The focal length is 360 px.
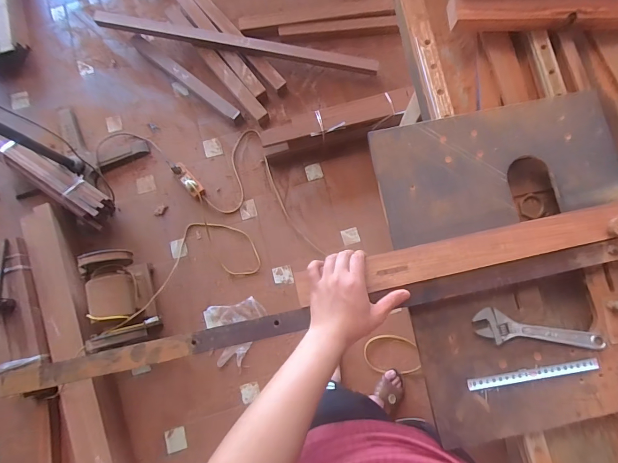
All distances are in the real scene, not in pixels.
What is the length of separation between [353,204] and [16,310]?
123.9 cm

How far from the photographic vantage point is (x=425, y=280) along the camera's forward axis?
20.89 inches

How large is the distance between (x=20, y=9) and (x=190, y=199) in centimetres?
112.1

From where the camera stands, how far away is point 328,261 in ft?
1.703

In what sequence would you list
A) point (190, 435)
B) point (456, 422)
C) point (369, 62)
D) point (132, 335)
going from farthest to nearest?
1. point (369, 62)
2. point (190, 435)
3. point (132, 335)
4. point (456, 422)

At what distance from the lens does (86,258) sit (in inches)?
46.77

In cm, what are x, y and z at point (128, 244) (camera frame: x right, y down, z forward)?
(-71.3, 5.1, 146.7)

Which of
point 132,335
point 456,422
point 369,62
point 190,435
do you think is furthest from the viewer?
point 369,62

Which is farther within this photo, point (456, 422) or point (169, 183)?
point (169, 183)

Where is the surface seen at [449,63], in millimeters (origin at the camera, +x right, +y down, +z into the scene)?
(271, -321, 672)

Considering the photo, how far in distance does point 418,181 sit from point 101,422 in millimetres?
1361

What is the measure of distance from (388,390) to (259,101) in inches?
49.62

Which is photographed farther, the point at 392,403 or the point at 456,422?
the point at 392,403

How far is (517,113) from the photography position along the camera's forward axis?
59.6 cm

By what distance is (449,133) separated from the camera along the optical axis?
59.6cm

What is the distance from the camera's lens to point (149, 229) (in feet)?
4.923

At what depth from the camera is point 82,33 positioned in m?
1.665

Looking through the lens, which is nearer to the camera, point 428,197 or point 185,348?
point 185,348

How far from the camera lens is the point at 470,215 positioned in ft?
1.865

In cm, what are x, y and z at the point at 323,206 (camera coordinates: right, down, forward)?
(6.2, -10.4, 147.5)

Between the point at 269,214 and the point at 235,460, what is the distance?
1.179m

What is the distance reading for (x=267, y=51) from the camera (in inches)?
61.82

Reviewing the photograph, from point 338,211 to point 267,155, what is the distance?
1.223 feet
